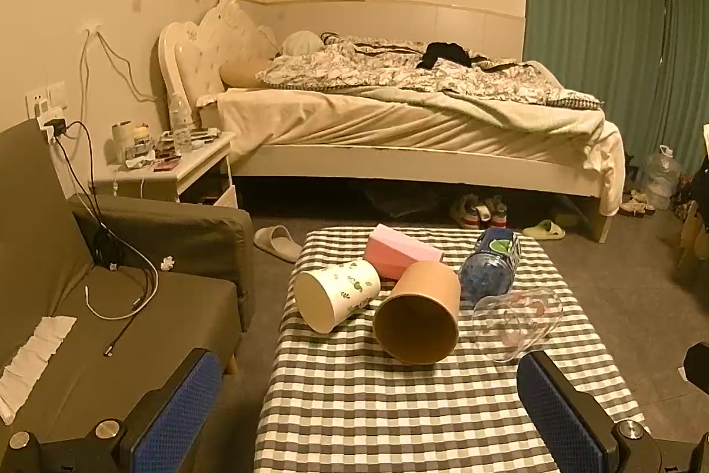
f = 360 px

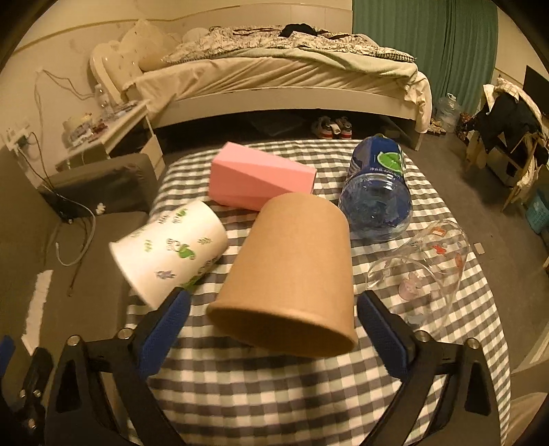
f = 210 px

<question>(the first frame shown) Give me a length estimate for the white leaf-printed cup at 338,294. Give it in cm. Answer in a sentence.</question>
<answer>The estimate for the length of the white leaf-printed cup at 338,294 is 9.9 centimetres.</answer>
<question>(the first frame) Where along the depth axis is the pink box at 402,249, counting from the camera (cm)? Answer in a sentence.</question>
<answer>The distance between the lens and the pink box at 402,249 is 45.6 centimetres.</answer>
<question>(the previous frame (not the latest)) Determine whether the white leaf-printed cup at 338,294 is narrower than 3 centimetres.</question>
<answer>no</answer>
